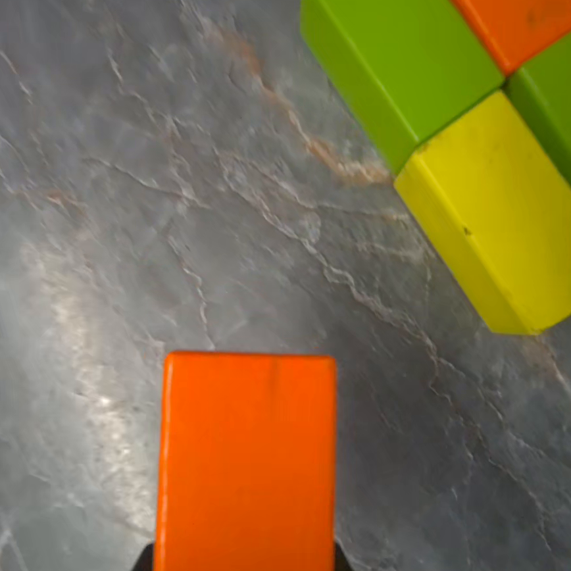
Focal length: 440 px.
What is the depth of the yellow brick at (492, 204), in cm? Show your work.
True size ~ 5.9 cm
Edges: (441, 132), (570, 314)
Apparent size = sqrt((570 - 441)**2 + (314 - 132)**2) = 223 px
Depth = focal length * true size / apparent size = 440 * 5.9 / 223 = 11.6 cm
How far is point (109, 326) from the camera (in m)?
0.170
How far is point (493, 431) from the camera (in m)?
0.152
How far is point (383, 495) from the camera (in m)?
0.156
